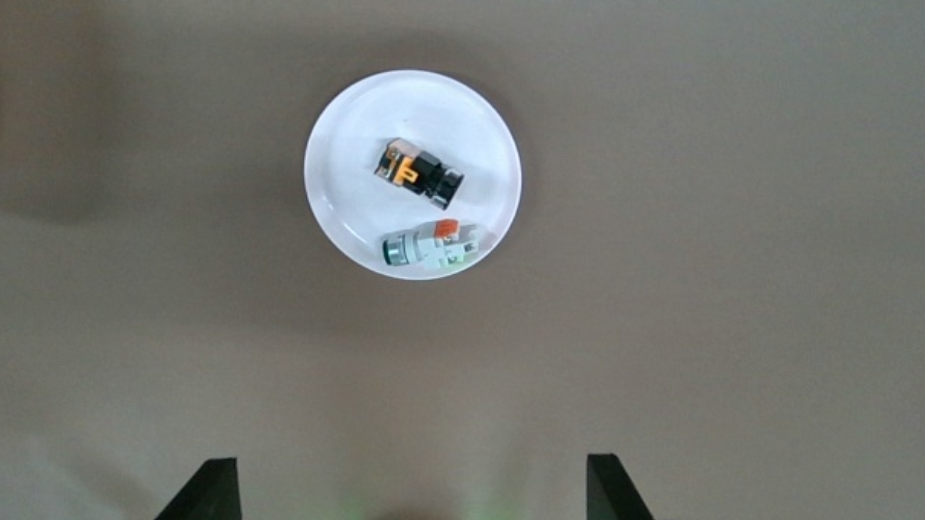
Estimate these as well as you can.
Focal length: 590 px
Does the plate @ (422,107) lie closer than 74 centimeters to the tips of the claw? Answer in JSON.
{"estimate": true}
